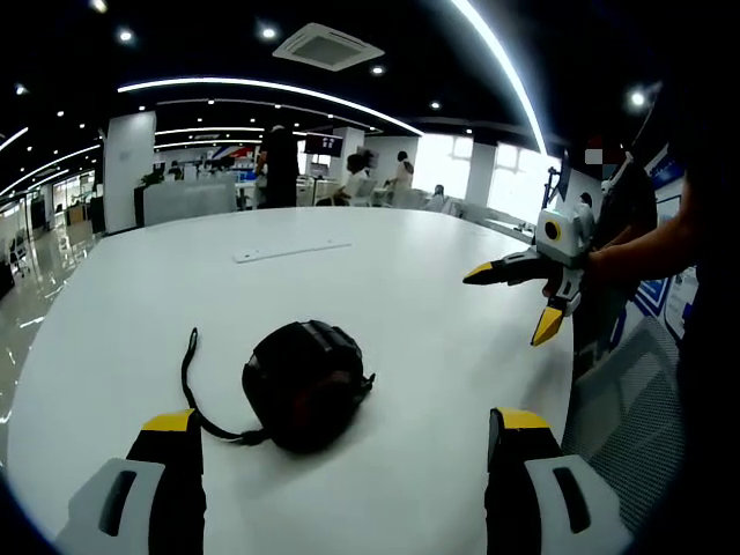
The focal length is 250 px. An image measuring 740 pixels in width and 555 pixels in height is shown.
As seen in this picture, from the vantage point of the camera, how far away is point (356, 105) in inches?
157.93

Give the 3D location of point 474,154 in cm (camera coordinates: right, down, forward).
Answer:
(257.1, -307.8, 435.3)

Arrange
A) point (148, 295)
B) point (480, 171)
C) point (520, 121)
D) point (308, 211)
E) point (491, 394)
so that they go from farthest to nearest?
point (480, 171) → point (520, 121) → point (308, 211) → point (148, 295) → point (491, 394)

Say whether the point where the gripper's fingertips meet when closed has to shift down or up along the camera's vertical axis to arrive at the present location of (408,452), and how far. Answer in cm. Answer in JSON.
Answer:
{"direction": "down", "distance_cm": 6.7}

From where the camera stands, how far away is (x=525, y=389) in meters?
0.229

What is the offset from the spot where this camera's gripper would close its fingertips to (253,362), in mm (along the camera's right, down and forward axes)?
(-71, -14, 29)

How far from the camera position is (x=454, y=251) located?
74.0 centimetres

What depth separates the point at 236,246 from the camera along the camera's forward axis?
51.9 centimetres

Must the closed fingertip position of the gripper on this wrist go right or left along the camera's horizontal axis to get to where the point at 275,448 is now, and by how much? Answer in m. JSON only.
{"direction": "left", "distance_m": 0.066}

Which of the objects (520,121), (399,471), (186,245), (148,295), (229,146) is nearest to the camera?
(399,471)

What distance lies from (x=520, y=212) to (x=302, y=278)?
16.913ft

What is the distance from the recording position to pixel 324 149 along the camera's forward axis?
400.7cm

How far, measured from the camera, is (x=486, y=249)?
868 mm

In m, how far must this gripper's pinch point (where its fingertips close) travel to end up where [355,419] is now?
0.087

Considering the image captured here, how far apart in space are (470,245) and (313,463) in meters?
0.911

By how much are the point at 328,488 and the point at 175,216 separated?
3.642 ft

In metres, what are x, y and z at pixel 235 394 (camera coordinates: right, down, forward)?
(-0.110, 0.090, 0.188)

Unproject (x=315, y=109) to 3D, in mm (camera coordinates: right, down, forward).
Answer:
(-965, -4144, 4330)

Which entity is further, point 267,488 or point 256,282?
point 256,282

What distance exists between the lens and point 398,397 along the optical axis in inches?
8.48

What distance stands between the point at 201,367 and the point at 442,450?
9.36 inches

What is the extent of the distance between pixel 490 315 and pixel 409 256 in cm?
27.8

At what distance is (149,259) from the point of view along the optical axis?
1.324 feet

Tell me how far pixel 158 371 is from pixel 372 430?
0.717 ft

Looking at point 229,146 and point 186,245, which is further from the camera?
point 229,146

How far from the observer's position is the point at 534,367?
267 mm
